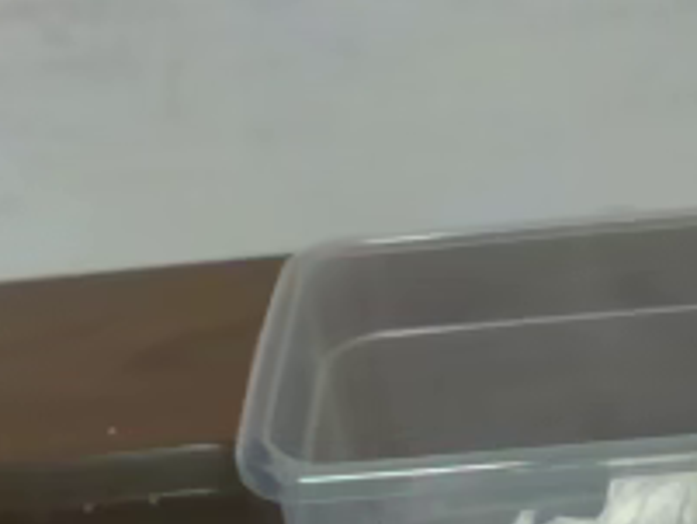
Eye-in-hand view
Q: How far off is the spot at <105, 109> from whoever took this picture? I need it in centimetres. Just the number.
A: 60.6
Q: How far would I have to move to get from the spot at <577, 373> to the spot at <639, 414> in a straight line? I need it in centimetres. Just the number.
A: 2.7
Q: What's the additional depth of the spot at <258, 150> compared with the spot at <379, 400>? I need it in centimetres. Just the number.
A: 24.1
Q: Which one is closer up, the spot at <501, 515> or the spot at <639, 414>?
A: spot at <501, 515>
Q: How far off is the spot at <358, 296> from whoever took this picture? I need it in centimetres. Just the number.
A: 35.5
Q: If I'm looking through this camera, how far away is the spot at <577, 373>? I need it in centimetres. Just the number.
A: 36.4
